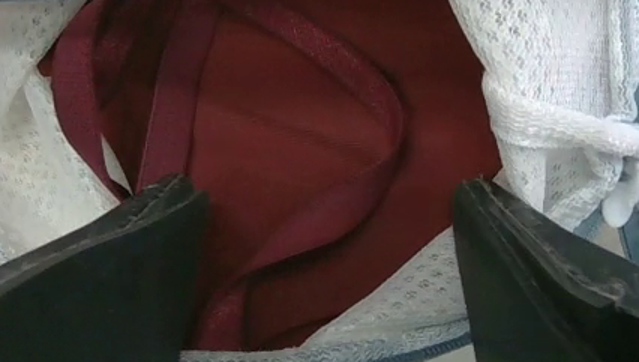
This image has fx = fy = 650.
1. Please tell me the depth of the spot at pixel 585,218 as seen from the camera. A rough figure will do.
Around 15 cm
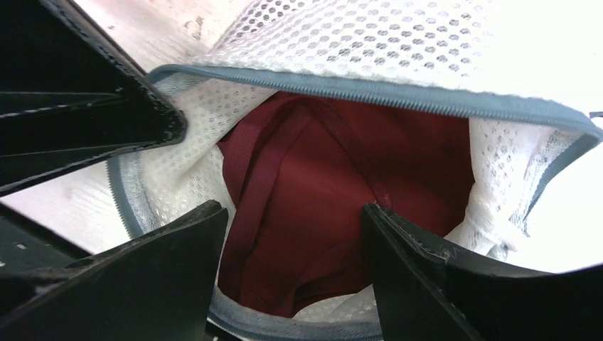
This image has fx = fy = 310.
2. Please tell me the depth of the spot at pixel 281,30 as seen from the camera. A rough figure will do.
Around 10 cm
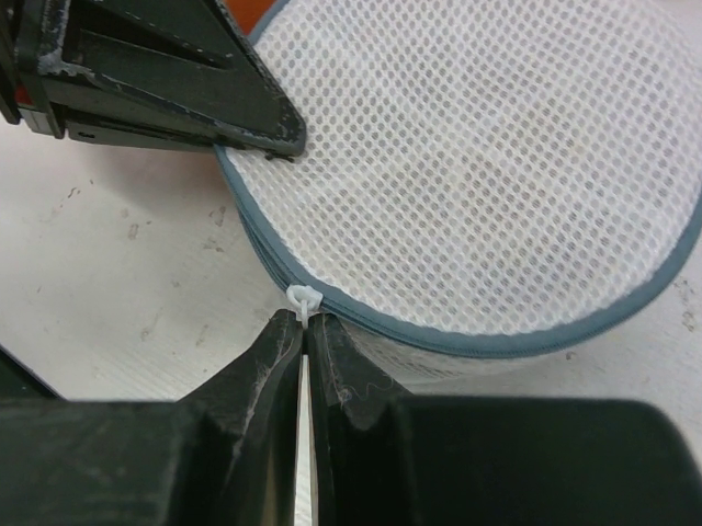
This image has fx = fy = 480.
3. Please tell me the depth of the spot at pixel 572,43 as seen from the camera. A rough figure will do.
Around 16 cm
